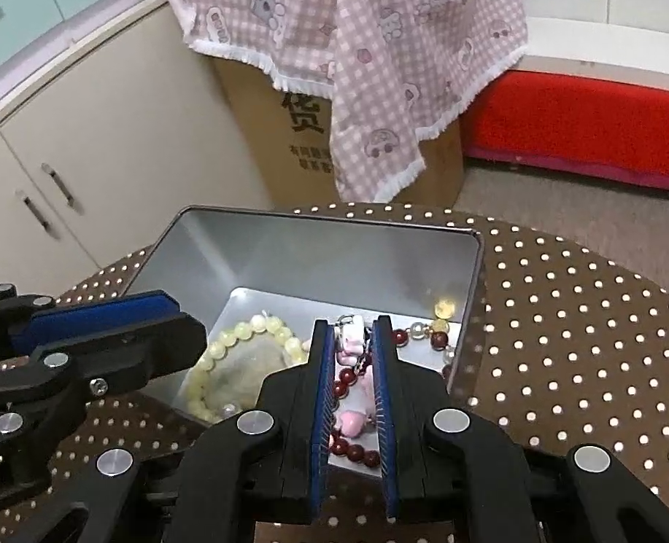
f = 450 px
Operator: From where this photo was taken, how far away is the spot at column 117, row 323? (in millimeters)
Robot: 139 mm
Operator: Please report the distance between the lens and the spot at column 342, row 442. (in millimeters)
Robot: 181 mm
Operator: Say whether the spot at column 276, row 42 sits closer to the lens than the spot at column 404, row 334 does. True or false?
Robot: False
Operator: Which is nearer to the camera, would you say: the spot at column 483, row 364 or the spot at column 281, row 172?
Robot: The spot at column 483, row 364
